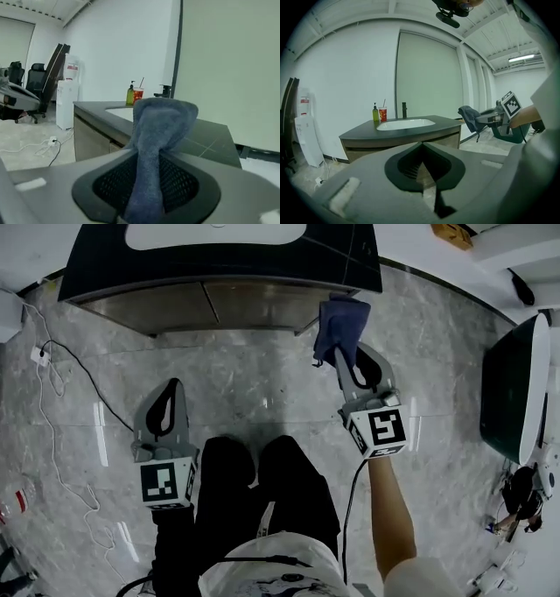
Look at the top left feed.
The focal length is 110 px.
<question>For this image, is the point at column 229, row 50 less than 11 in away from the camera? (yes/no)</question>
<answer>No.</answer>
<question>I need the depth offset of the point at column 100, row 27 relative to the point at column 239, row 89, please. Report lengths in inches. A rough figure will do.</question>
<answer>27 in.</answer>
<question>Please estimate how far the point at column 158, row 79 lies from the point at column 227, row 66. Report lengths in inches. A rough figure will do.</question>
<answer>23 in.</answer>
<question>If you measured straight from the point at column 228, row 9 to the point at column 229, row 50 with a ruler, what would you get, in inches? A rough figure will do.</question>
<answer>16 in.</answer>
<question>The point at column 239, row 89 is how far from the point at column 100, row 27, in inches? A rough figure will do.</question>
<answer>76 in.</answer>
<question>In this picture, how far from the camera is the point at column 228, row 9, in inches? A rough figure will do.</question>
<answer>20 in.</answer>
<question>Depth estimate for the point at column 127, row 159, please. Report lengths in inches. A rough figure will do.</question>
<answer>4 in.</answer>
